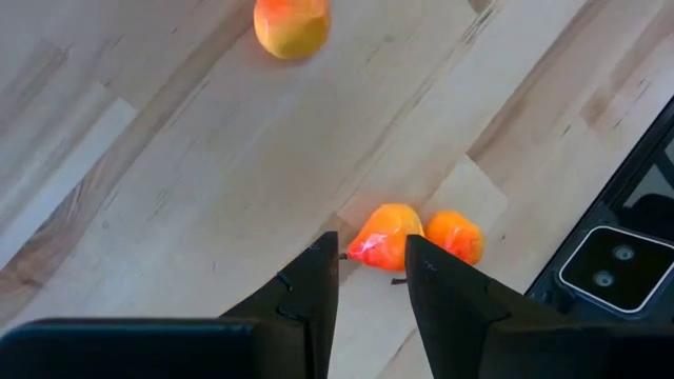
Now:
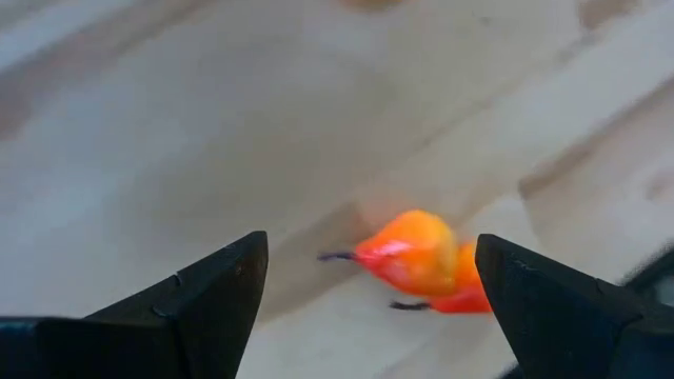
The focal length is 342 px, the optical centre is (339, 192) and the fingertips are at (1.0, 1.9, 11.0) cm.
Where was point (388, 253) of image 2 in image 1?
[370, 246]
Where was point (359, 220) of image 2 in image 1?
[346, 224]
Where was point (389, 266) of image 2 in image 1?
[375, 256]
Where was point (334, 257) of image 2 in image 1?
[339, 259]
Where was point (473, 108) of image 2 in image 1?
[406, 107]
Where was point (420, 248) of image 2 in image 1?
[392, 235]
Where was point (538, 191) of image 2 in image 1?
[487, 149]
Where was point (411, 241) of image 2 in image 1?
[384, 231]
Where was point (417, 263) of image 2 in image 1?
[394, 247]
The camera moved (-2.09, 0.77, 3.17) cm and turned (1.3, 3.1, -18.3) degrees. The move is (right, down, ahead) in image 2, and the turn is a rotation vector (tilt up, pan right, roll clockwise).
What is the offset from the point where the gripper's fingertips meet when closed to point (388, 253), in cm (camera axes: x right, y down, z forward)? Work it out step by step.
Same point in image 1: (370, 246)
Lens distortion: small
Without the rotation = (370, 246) rotated by (-1.3, -3.1, 18.3) degrees = (332, 258)
Shift in x = 332 - 388 = -56 px
Pixels from centre = 332 - 339 = -7 px
Depth = (focal length * move right - pixels from centre * move ahead) / shift = (342 * (-2.09) - (-7) * 3.17) / (-56) = (-714.78 - (-22.19)) / (-56) = -692.59 / (-56) = 12.4 cm
Right of the camera = (x - centre x) * depth / focal length = (388 - 339) * 12.4 / 342 = 1.8 cm
Down from the camera = (y - centre y) * depth / focal length = (253 - 192) * 12.4 / 342 = 2.2 cm
From the fingertips = (right, down, depth) - fingertips = (1.8, 2.2, 12.4) - (1.0, 1.9, 11.0) = (0.8, 0.3, 1.4) cm
Between the fingers? maybe
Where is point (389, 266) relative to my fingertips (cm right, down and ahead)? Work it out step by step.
Same point in image 1: (375, 256)
Lens distortion: small
Without the rotation = (375, 256) rotated by (-1.3, -3.1, 18.3) degrees = (334, 269)
Shift in x = 334 - 389 = -55 px
Pixels from centre = 334 - 339 = -5 px
Depth = (focal length * move right - pixels from centre * move ahead) / shift = (342 * (-2.09) - (-5) * 3.17) / (-55) = (-714.78 - (-15.85)) / (-55) = -698.93 / (-55) = 12.7 cm
Right of the camera = (x - centre x) * depth / focal length = (389 - 339) * 12.7 / 342 = 1.9 cm
Down from the camera = (y - centre y) * depth / focal length = (266 - 192) * 12.7 / 342 = 2.7 cm
From the fingertips = (right, down, depth) - fingertips = (1.9, 2.7, 12.7) - (1.0, 1.9, 11.0) = (0.9, 0.8, 1.7) cm
Between the fingers? maybe
